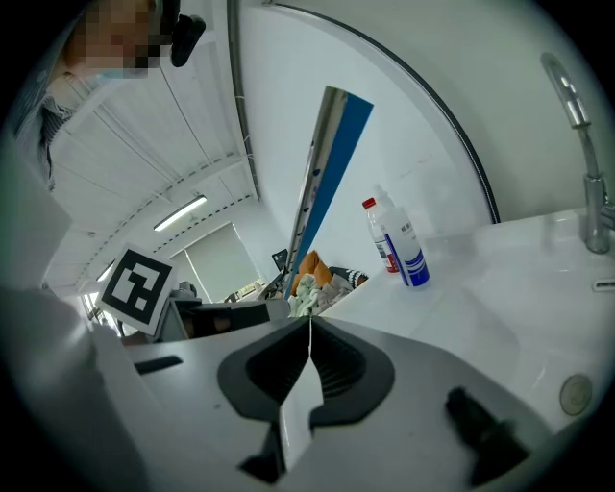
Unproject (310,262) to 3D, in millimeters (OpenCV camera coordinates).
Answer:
(12, 194, 1620)

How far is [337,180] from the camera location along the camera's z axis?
0.247ft

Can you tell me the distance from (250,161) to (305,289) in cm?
244.8

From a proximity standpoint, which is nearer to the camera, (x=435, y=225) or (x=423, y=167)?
(x=423, y=167)

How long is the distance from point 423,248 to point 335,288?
0.666 meters

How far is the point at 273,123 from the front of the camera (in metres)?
0.909

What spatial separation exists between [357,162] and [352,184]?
106mm

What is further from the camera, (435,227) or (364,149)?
(364,149)

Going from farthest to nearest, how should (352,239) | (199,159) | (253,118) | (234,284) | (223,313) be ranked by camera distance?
(234,284) > (199,159) > (253,118) > (352,239) > (223,313)

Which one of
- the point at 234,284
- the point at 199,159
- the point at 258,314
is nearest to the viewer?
the point at 258,314

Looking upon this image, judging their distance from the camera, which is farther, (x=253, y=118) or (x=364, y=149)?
(x=253, y=118)

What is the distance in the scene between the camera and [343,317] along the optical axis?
0.318 meters

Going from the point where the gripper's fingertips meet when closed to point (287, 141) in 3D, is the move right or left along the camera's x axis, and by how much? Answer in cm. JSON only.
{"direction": "left", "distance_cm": 14.6}

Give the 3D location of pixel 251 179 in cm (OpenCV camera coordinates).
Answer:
(-127.2, -144.5, 287.4)

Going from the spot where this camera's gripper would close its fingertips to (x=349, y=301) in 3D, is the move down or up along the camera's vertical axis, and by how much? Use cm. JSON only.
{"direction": "down", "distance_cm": 9.5}

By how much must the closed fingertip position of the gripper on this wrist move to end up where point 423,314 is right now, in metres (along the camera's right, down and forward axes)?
(0.201, 0.065, 0.091)

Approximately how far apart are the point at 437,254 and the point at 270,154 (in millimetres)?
1626

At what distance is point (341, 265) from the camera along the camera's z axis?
114.6 centimetres

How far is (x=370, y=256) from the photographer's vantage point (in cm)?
71.8

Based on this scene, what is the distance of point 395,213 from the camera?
254 millimetres

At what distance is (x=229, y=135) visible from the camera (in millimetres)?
1693

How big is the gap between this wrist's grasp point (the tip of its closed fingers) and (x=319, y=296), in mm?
1014

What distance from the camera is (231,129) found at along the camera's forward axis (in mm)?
1612

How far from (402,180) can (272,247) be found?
3.887 metres

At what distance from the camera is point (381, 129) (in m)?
0.322

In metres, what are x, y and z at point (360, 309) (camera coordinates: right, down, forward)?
(0.118, 0.149, 0.311)

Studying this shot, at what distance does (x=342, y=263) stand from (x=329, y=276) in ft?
0.483
